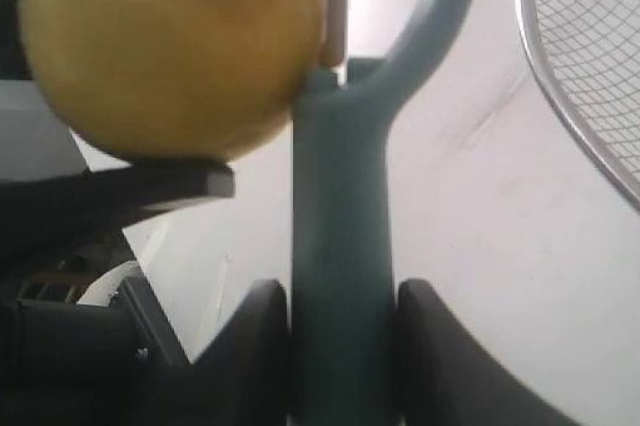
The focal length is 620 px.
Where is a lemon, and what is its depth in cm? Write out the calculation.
Location: (172, 21)
Edges: (20, 25), (323, 25)
Size in pixels = 323 - 20 = 303 px
Physical size: about 5.2 cm
Depth = focal length * physical size / size in pixels = 620 * 5.2 / 303 = 10.6 cm
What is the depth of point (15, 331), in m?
0.389
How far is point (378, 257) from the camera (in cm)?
10.4
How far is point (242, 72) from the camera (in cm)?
10.3
